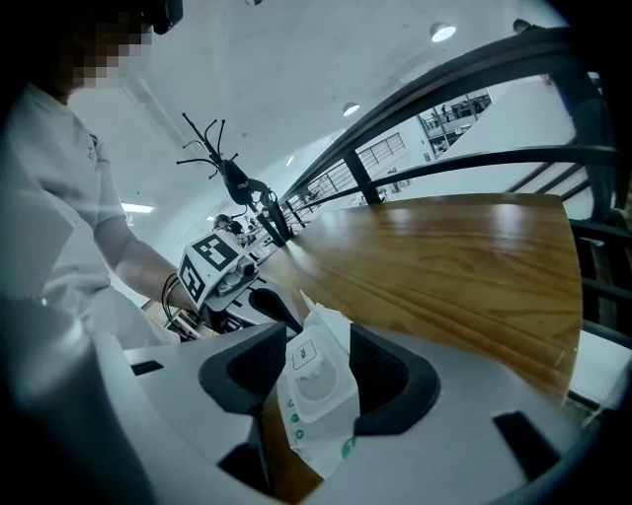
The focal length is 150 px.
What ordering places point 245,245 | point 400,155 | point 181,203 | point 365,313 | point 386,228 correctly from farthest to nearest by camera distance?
point 400,155 > point 181,203 > point 245,245 > point 386,228 > point 365,313

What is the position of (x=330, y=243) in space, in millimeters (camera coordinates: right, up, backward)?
(45, 29, -496)

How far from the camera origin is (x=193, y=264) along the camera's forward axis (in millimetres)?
165

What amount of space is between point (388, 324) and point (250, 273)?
211mm

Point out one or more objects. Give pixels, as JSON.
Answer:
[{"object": "pack", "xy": [318, 396]}]

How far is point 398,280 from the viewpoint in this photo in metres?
0.215

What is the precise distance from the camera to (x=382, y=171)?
5385mm

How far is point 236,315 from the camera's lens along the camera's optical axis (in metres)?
0.173

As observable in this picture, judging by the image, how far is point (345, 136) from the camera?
0.499m

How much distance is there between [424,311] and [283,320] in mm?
188

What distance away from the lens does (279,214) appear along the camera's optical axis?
1.576 metres

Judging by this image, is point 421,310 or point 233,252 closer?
point 421,310

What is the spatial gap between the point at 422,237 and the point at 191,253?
0.383 m

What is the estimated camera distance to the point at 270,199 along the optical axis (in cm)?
144.7

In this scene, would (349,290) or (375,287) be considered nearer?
(375,287)

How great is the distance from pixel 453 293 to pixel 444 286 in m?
0.016

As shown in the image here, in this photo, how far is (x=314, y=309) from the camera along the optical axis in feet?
0.727

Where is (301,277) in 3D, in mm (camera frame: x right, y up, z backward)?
(-44, -75, -425)
